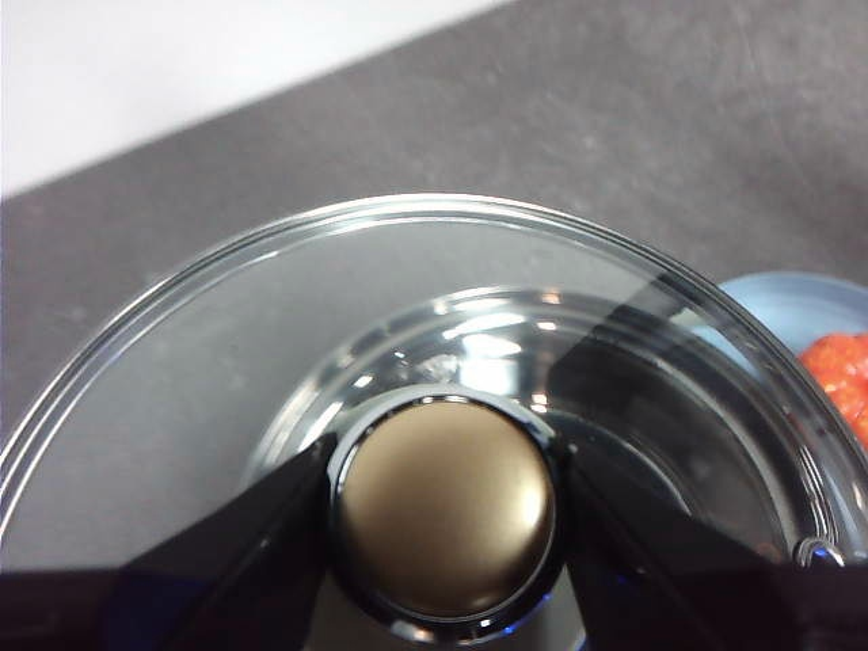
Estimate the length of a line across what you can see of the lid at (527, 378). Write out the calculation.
Actual span ≈ 19.2 cm
Edge pixels: (52, 383), (806, 376)
Apparent span = √((806 − 52)² + (383 − 376)²) = 754 px
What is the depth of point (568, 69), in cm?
67.9
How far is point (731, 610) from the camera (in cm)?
6.2
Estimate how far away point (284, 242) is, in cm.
17.7
